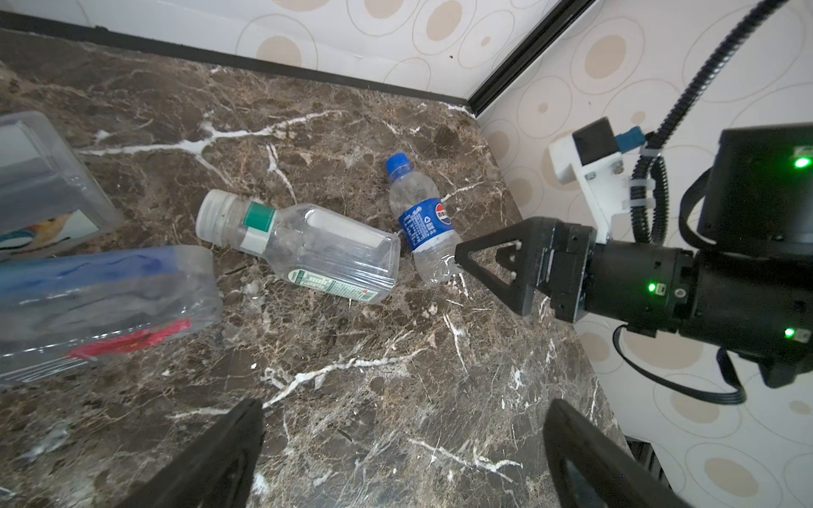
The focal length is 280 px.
claw alignment to the white cap: 14.1 centimeters left and 1.7 centimeters up.
TCP to the white cap along tool axis: 14.4 centimeters.
sideways move to the blue label seen at (424, 221): 2.8 centimeters right.
camera range to the blue label seen at (424, 221): 32.2 centimeters.
